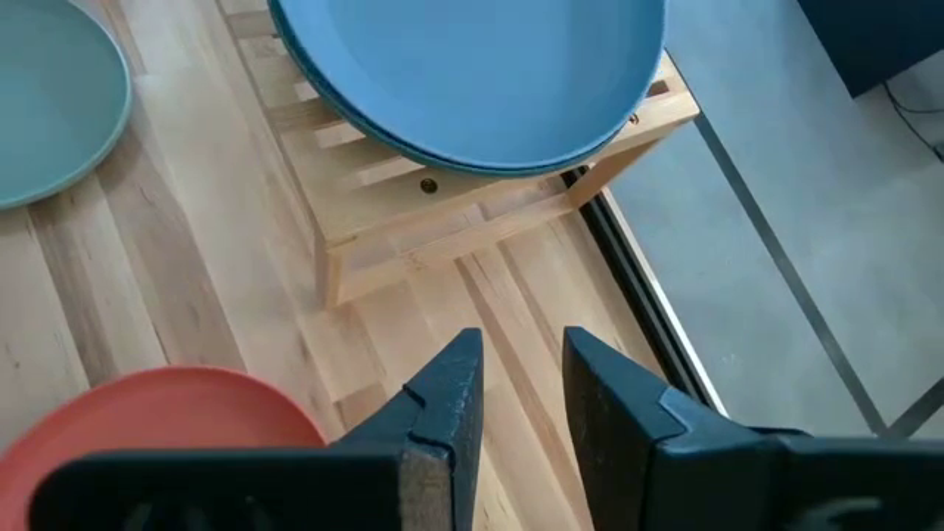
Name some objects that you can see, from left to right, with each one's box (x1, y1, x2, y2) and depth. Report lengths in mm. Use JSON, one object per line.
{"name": "green plate", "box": [0, 0, 133, 208], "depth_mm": 352}
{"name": "red plate", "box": [0, 367, 324, 531], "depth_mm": 309}
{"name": "wooden rack", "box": [229, 10, 699, 307], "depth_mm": 227}
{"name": "blue plate", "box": [271, 0, 665, 176], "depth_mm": 246}

